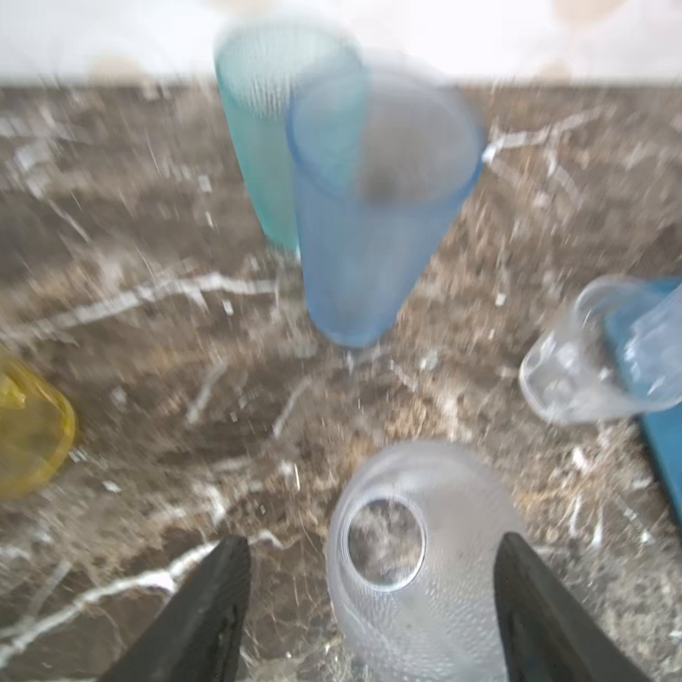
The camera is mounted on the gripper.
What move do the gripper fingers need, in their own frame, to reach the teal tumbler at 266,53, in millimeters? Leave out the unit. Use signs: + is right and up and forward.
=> [-59, 126, 202]
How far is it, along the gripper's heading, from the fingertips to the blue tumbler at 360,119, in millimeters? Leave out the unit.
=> 153
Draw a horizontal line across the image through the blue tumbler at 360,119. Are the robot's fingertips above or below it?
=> below
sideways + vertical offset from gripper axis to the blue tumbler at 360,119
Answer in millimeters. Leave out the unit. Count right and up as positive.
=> [-4, 93]
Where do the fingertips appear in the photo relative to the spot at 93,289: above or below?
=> below
